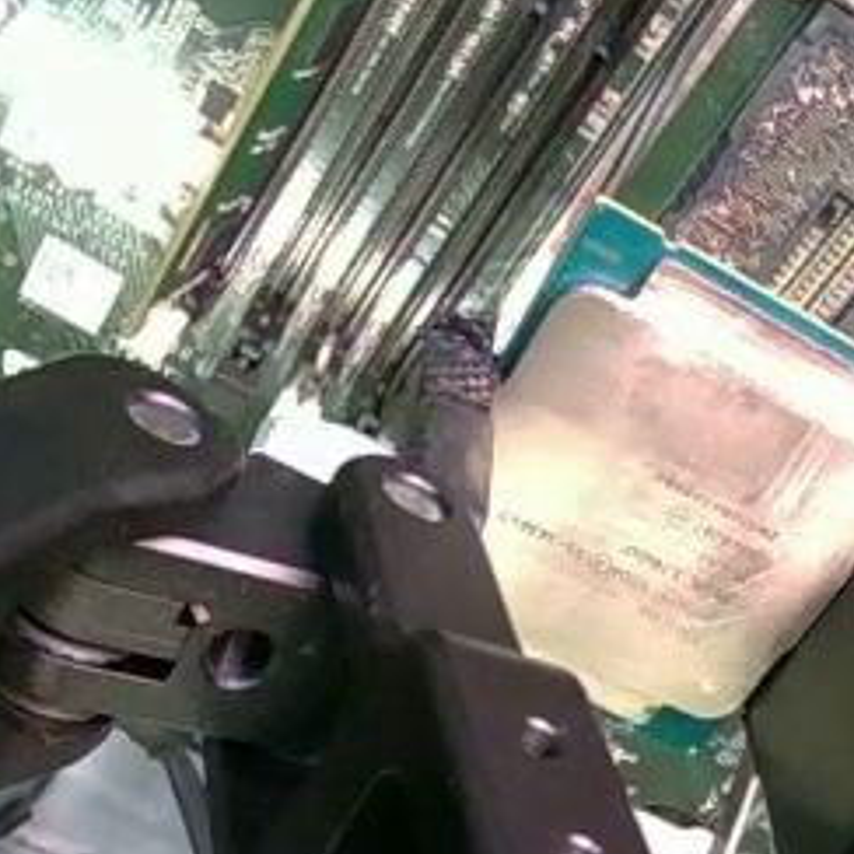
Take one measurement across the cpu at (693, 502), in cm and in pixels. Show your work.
Real span ≈ 4.2 cm
Edge pixels: (498, 387), (835, 587)
Span in pixels = √((835 − 498)² + (587 − 387)²) = 392 px
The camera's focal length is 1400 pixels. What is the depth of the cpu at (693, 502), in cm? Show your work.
Depth = focal length × real span ÷ span in pixels = 1400 × 4.2 ÷ 392 = 15.0 cm
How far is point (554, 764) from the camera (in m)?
0.084
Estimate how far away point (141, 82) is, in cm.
19.7
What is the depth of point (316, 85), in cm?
19.0
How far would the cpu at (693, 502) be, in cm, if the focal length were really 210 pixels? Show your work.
Depth = focal length × real span ÷ span in pixels = 210 × 4.2 ÷ 392 = 2.2 cm
